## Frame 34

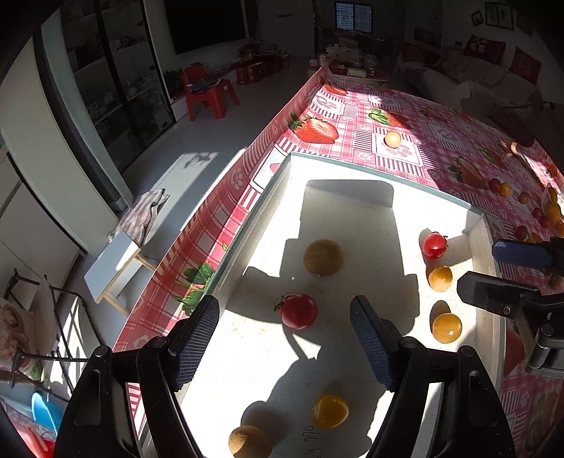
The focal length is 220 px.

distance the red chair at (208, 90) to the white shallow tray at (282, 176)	186 centimeters
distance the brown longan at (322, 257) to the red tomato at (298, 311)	4 centimeters
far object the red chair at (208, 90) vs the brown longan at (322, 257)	The red chair
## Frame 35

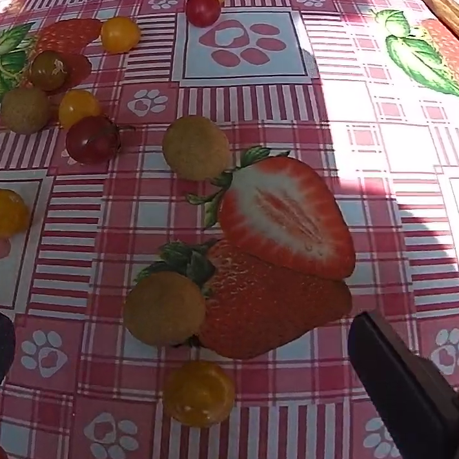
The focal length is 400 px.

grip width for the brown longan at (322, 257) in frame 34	3 centimeters
